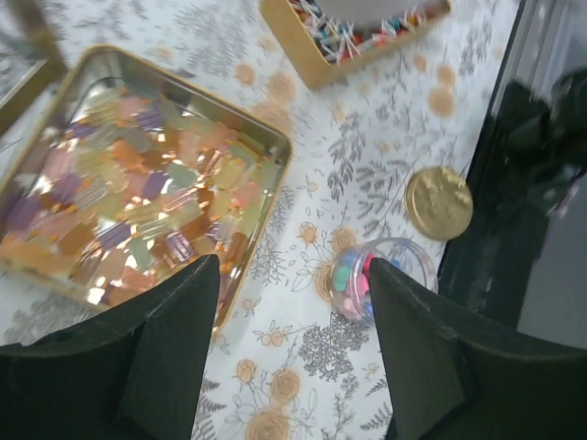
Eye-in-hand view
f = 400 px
Q: More than 33 cm between the camera and the point at (520, 14)? (Y/N)
A: Y
Q: Please determine how far apart the point at (222, 162) and the point at (122, 400) are. I need it in centimetres. Roughly is fine. Answer in a sentence.
A: The distance separating the point at (222, 162) and the point at (122, 400) is roughly 31 cm.
Q: Which object lies further away from the lens, the point at (222, 162) or the point at (262, 13)? Answer in a sentence.
A: Checking the point at (222, 162) against the point at (262, 13), the farther from the camera turns out to be the point at (262, 13).
Q: Which is at less depth: the point at (463, 283) or the point at (122, 400)? Answer in a sentence.
A: Looking at the point at (463, 283) and the point at (122, 400), what sits nearer the lens is the point at (122, 400).
Q: The point at (350, 104): less than 75 cm from camera? (Y/N)
A: Y
